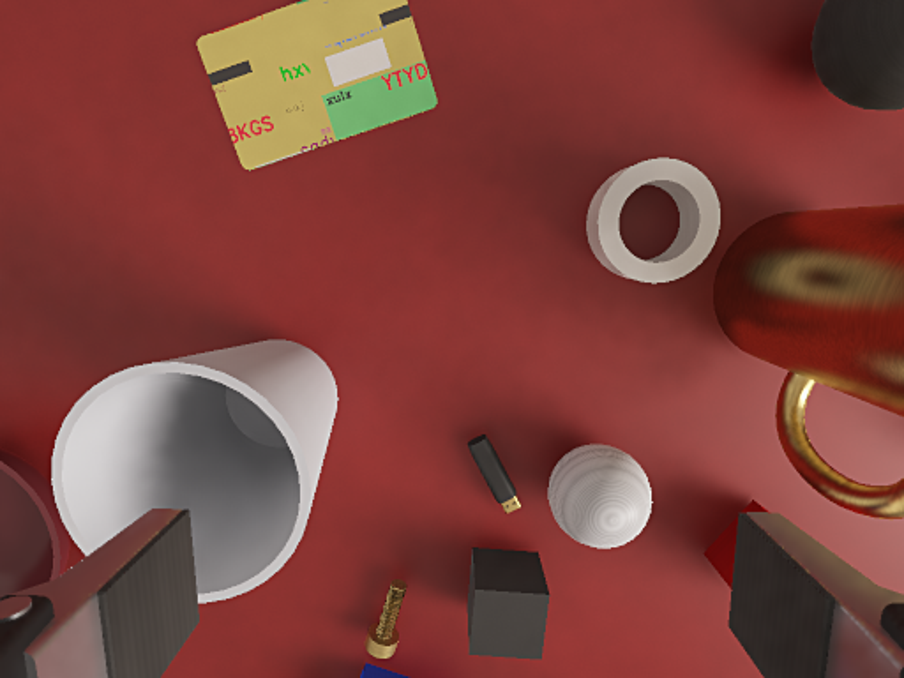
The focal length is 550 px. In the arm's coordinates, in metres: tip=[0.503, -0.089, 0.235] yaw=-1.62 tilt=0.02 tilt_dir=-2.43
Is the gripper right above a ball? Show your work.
Ball: pixel (599, 495)
Spot straight below the gripper: (456, 369)
Offset right in the picture ~ 0.056 m
Offset up in the picture ~ -0.040 m
Picture right, in the arm's axes = (cos(yaw), sin(yaw)) = (cos(-1.62), sin(-1.62)) = (-0.049, -0.999)
Picture up, in the arm's axes = (-sin(yaw), cos(yaw)) = (0.999, -0.049)
Move = offset right * picture right + offset up * picture up = 0.056 * (-0.049, -0.999) + (-0.040) * (0.999, -0.049) = (-0.043, -0.054) m
Target = tip + move = (0.503, -0.089) + (-0.043, -0.054) = (0.460, -0.143) m
Distance to move = sqrt((-0.043)**2 + (-0.054)**2) = 0.069 m
Lined up (within 0.02 m)? 0.069 >= 0.02, so no
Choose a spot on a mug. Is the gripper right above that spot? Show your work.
Mug: pixel (823, 325)
Spot straight below the gripper: (456, 369)
Offset right in the picture ~ 0.113 m
Offset up in the picture ~ 0.033 m
Picture right, in the arm's axes = (cos(yaw), sin(yaw)) = (cos(-1.62), sin(-1.62)) = (-0.049, -0.999)
Picture up, in the arm's axes = (-sin(yaw), cos(yaw)) = (0.999, -0.049)
Move = offset right * picture right + offset up * picture up = 0.113 * (-0.049, -0.999) + 0.033 * (0.999, -0.049) = (0.027, -0.115) m
Target = tip + move = (0.503, -0.089) + (0.027, -0.115) = (0.530, -0.204) m
Distance to move = sqrt(0.027**2 + (-0.115)**2) = 0.118 m
Lined up (within 0.02 m)? 0.118 >= 0.02, so no
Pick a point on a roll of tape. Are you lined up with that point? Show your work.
Roll of tape: pixel (691, 230)
Spot straight below the gripper: (456, 369)
Offset right in the picture ~ 0.095 m
Offset up in the picture ~ 0.062 m
Picture right, in the arm's axes = (cos(yaw), sin(yaw)) = (cos(-1.62), sin(-1.62)) = (-0.049, -0.999)
Picture up, in the arm's axes = (-sin(yaw), cos(yaw)) = (0.999, -0.049)
Move = offset right * picture right + offset up * picture up = 0.095 * (-0.049, -0.999) + 0.062 * (0.999, -0.049) = (0.057, -0.098) m
Target = tip + move = (0.503, -0.089) + (0.057, -0.098) = (0.560, -0.187) m
Distance to move = sqrt(0.057**2 + (-0.098)**2) = 0.113 m
Lined up (within 0.02 m)? 0.113 >= 0.02, so no
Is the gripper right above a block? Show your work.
Block: pixel (507, 604)
Spot straight below the gripper: (456, 369)
Offset right in the picture ~ 0.022 m
Offset up in the picture ~ -0.095 m
Picture right, in the arm's axes = (cos(yaw), sin(yaw)) = (cos(-1.62), sin(-1.62)) = (-0.049, -0.999)
Picture up, in the arm's axes = (-sin(yaw), cos(yaw)) = (0.999, -0.049)
Move = offset right * picture right + offset up * picture up = 0.022 * (-0.049, -0.999) + (-0.095) * (0.999, -0.049) = (-0.096, -0.017) m
Target = tip + move = (0.503, -0.089) + (-0.096, -0.017) = (0.407, -0.106) m
Distance to move = sqrt((-0.096)**2 + (-0.017)**2) = 0.097 m
Lined up (within 0.02 m)? 0.097 >= 0.02, so no
